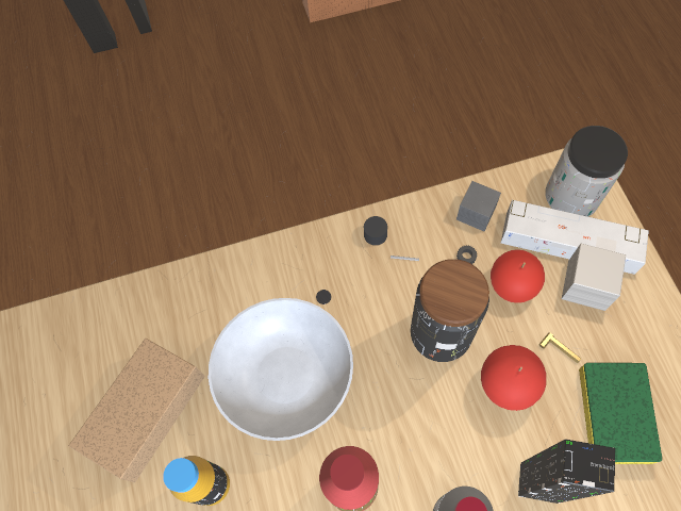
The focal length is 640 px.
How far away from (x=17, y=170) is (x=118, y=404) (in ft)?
4.212

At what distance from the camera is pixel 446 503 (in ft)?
2.030

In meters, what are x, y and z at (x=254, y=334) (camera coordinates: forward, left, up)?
(0.775, 0.103, -0.095)

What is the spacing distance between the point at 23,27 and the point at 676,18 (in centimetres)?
197.5

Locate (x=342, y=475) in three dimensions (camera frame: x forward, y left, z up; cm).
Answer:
(56.7, -0.2, -19.5)

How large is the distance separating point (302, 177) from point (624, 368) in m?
1.136

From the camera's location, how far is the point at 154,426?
27.81 inches

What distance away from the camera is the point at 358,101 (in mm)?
1812

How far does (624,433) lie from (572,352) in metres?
0.107

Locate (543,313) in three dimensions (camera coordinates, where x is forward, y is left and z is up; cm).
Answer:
(78.4, -25.3, -7.2)

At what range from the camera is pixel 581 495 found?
1.932 ft

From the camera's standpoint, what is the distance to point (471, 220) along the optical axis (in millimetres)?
824

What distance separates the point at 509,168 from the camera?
87.1cm

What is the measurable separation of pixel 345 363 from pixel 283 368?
8.0 centimetres

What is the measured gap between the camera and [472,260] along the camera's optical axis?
2.645 feet

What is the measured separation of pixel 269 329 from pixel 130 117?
4.117 feet

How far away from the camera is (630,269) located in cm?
79.0

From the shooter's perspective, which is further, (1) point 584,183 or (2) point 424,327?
(1) point 584,183

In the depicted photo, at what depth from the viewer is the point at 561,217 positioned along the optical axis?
0.795 m
